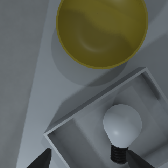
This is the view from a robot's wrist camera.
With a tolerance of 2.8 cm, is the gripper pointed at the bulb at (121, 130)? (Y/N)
N
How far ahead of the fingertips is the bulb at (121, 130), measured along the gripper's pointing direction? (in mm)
roughly 59 mm
